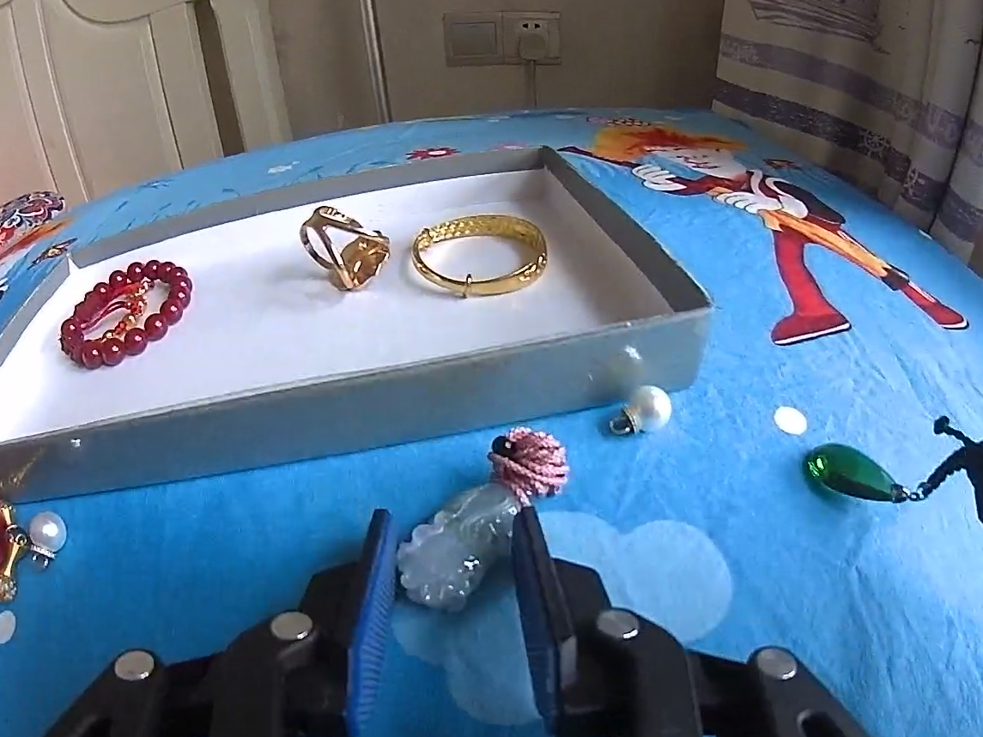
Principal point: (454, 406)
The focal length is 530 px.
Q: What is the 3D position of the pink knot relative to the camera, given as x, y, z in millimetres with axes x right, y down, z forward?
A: (18, 16, 134)
